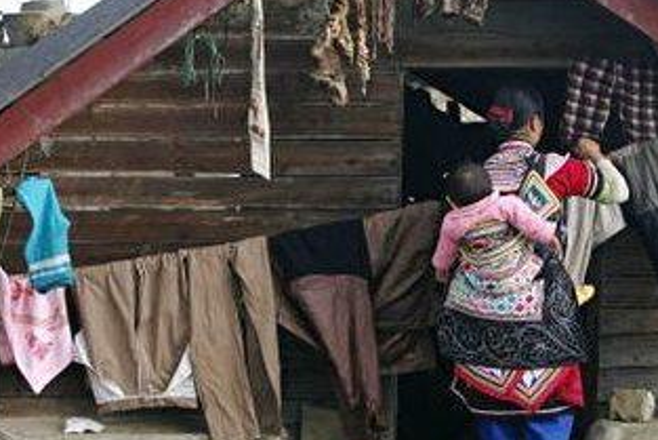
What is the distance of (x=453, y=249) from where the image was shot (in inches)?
454

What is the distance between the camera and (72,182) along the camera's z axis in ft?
41.8

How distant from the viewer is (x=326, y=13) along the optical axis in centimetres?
1226

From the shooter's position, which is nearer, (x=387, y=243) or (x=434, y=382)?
(x=387, y=243)

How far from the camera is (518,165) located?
11.6 m

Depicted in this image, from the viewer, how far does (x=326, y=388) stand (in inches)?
507

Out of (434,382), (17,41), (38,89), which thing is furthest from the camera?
(17,41)

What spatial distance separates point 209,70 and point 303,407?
166cm

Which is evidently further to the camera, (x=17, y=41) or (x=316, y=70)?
(x=17, y=41)

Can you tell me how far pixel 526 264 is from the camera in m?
11.4

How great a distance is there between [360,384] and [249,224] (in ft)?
3.31

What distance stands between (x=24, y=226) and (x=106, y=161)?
0.50m

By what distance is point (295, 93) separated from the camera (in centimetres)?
1286

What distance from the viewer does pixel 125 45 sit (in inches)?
460

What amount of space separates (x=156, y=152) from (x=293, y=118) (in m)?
0.68

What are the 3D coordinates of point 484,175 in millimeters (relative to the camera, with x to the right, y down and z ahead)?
(662, -188, 11361)

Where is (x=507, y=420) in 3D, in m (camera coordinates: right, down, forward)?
(0.77, 0.86, 11.47)

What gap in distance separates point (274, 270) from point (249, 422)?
72 centimetres

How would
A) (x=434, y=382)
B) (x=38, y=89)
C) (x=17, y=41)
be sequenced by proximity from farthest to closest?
(x=17, y=41) > (x=434, y=382) > (x=38, y=89)

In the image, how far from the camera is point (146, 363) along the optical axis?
492 inches

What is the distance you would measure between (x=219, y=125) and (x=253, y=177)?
0.30 meters

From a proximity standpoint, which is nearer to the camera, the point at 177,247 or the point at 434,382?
the point at 177,247

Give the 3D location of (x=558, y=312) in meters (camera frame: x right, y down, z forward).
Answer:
(0.98, 0.40, 11.40)
